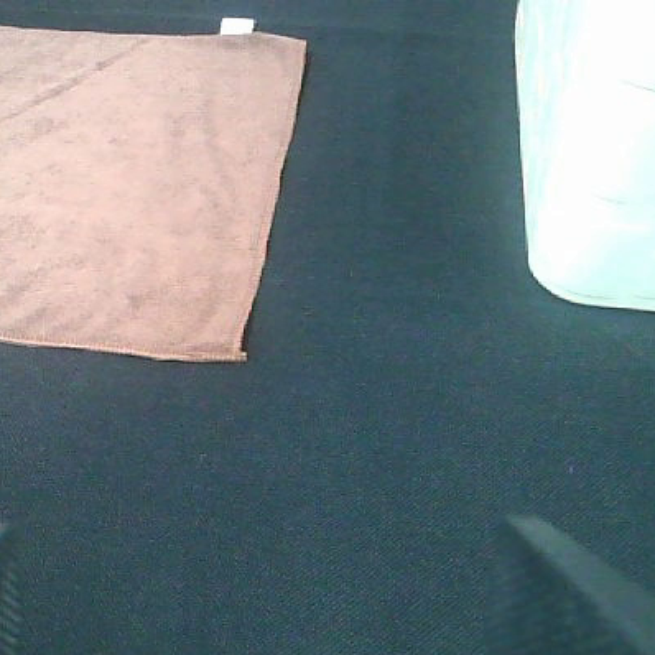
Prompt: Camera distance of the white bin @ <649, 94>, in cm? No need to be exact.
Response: 36

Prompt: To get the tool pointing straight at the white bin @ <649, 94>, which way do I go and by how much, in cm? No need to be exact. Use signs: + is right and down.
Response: +18, -5

